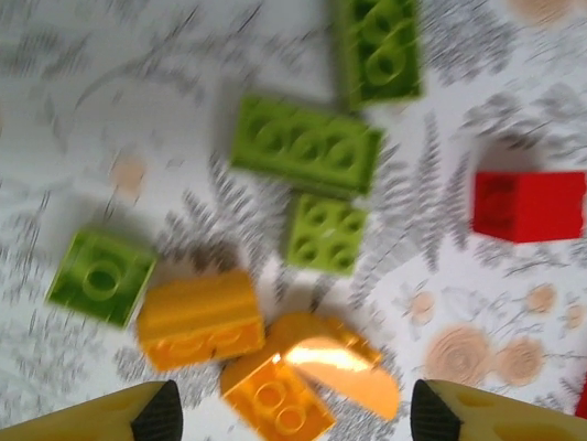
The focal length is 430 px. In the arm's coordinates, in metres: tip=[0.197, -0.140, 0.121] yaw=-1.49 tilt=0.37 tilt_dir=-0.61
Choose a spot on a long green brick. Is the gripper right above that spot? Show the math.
Long green brick: pixel (306, 143)
Spot straight below the gripper: (247, 299)
Gap right in the image ~ 0.031 m
Gap up in the image ~ 0.060 m
Image right, in the arm's axes = (cos(yaw), sin(yaw)) = (cos(-1.49), sin(-1.49)) = (0.081, -0.997)
Image up, in the arm's axes = (-sin(yaw), cos(yaw)) = (0.997, 0.081)
Move = gap right * image right + gap up * image up = 0.031 * (0.081, -0.997) + 0.060 * (0.997, 0.081) = (0.062, -0.026) m
Target = tip + move = (0.197, -0.140) + (0.062, -0.026) = (0.259, -0.166) m
Length of the move = sqrt(0.062**2 + (-0.026)**2) = 0.067 m
Lined up (within 0.02 m)? 0.067 >= 0.02, so no
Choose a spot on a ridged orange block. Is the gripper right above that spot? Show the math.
Ridged orange block: pixel (199, 320)
Spot straight below the gripper: (247, 299)
Gap right in the image ~ -0.019 m
Gap up in the image ~ -0.007 m
Image right, in the arm's axes = (cos(yaw), sin(yaw)) = (cos(-1.49), sin(-1.49)) = (0.081, -0.997)
Image up, in the arm's axes = (-sin(yaw), cos(yaw)) = (0.997, 0.081)
Move = gap right * image right + gap up * image up = -0.019 * (0.081, -0.997) + (-0.007) * (0.997, 0.081) = (-0.009, 0.018) m
Target = tip + move = (0.197, -0.140) + (-0.009, 0.018) = (0.188, -0.122) m
Length of the move = sqrt((-0.009)**2 + 0.018**2) = 0.02012 m
Lined up (within 0.02 m)? 0.02012 >= 0.02, so no
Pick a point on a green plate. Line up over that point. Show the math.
Green plate: pixel (377, 33)
Spot straight below the gripper: (247, 299)
Gap right in the image ~ 0.058 m
Gap up in the image ~ 0.103 m
Image right, in the arm's axes = (cos(yaw), sin(yaw)) = (cos(-1.49), sin(-1.49)) = (0.081, -0.997)
Image up, in the arm's axes = (-sin(yaw), cos(yaw)) = (0.997, 0.081)
Move = gap right * image right + gap up * image up = 0.058 * (0.081, -0.997) + 0.103 * (0.997, 0.081) = (0.107, -0.049) m
Target = tip + move = (0.197, -0.140) + (0.107, -0.049) = (0.304, -0.189) m
Length of the move = sqrt(0.107**2 + (-0.049)**2) = 0.118 m
Already lined up (within 0.02 m)? 0.118 >= 0.02, so no
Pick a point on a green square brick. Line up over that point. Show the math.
Green square brick: pixel (325, 233)
Spot straight below the gripper: (247, 299)
Gap right in the image ~ 0.037 m
Gap up in the image ~ 0.022 m
Image right, in the arm's axes = (cos(yaw), sin(yaw)) = (cos(-1.49), sin(-1.49)) = (0.081, -0.997)
Image up, in the arm's axes = (-sin(yaw), cos(yaw)) = (0.997, 0.081)
Move = gap right * image right + gap up * image up = 0.037 * (0.081, -0.997) + 0.022 * (0.997, 0.081) = (0.025, -0.035) m
Target = tip + move = (0.197, -0.140) + (0.025, -0.035) = (0.222, -0.175) m
Length of the move = sqrt(0.025**2 + (-0.035)**2) = 0.043 m
Already lined up (within 0.02 m)? 0.043 >= 0.02, so no
